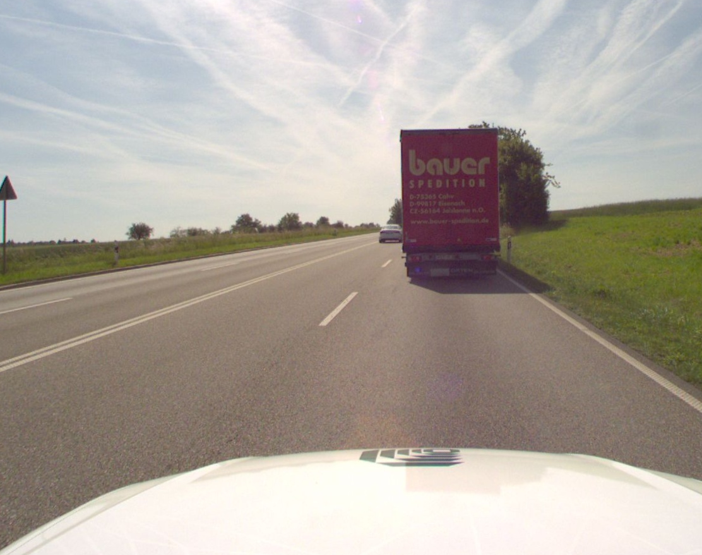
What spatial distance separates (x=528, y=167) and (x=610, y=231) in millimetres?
10866

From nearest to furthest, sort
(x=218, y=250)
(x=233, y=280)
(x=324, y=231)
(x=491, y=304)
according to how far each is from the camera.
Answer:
(x=491, y=304), (x=233, y=280), (x=218, y=250), (x=324, y=231)

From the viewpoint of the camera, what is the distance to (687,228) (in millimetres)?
29422

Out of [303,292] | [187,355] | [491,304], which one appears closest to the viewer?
[187,355]

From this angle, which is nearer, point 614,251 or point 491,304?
point 491,304

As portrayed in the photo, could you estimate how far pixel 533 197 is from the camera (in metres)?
42.3

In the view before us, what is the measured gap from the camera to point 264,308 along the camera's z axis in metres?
11.5

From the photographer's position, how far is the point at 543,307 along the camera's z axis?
10546 mm

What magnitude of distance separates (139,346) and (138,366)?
4.01ft

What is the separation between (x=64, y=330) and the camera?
32.4 feet

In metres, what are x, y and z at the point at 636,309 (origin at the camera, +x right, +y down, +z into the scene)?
(4.72, 0.52, 9.75)

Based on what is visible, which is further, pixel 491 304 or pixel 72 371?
pixel 491 304

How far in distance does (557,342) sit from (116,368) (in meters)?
5.13

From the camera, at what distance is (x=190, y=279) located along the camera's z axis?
1853 cm

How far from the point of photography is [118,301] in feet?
44.1

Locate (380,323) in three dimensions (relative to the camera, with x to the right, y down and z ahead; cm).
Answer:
(52, 68, 963)

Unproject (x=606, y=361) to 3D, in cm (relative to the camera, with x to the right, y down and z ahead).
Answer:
(274, 88, 641)

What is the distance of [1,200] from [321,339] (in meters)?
15.1

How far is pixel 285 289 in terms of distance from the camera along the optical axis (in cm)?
1478

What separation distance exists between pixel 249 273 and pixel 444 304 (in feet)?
33.6

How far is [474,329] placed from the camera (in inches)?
337

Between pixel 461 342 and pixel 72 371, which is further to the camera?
pixel 461 342

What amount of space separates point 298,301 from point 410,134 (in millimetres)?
5693
